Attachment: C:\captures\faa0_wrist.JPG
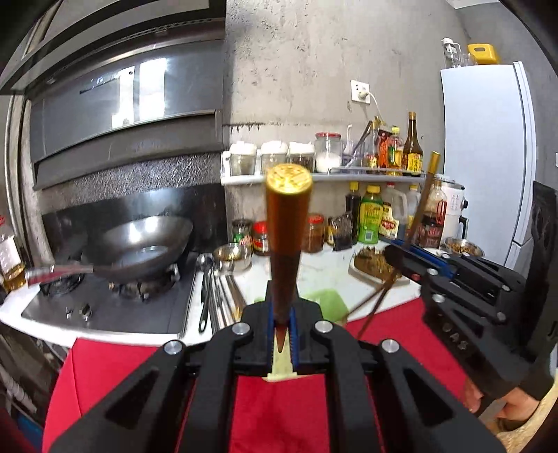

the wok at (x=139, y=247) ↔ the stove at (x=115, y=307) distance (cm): 23.2
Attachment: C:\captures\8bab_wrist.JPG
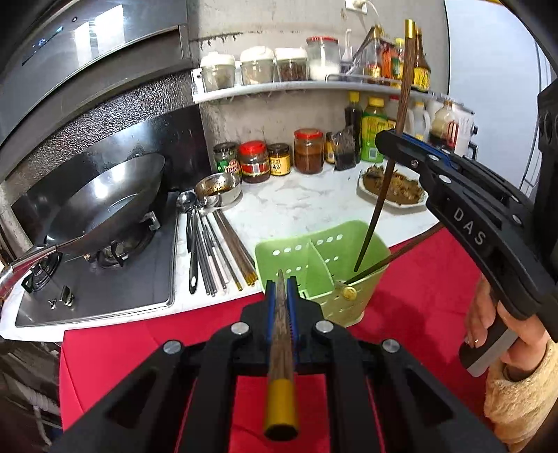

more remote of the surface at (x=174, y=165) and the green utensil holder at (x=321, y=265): surface at (x=174, y=165)
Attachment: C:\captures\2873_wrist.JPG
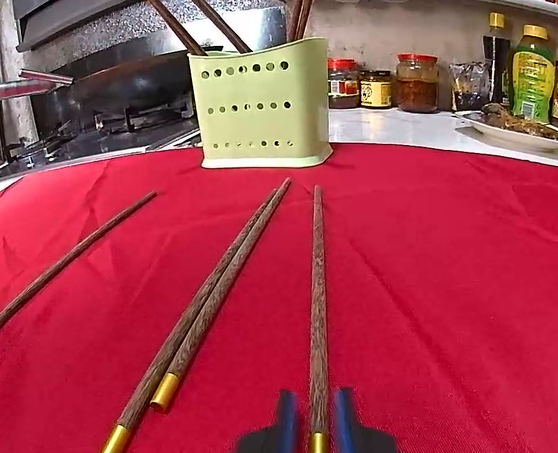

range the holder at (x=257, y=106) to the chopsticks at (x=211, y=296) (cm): 24.8
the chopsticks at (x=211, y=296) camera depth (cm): 18.9
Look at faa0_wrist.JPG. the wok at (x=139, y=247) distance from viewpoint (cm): 61.1
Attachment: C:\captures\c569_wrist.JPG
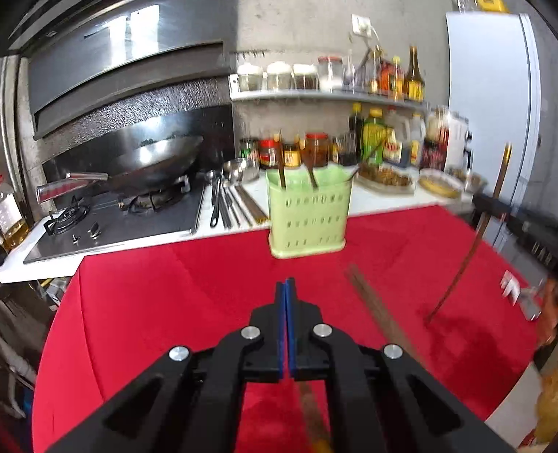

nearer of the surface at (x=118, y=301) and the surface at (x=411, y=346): surface at (x=411, y=346)
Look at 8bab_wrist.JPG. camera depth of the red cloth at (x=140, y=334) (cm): 28.1
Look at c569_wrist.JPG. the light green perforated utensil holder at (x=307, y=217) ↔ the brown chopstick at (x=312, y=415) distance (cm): 28.9
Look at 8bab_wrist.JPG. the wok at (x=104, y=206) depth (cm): 46.0
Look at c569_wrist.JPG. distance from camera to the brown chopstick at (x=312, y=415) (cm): 17.6
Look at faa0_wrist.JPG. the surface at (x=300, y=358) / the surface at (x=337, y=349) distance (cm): 1.3
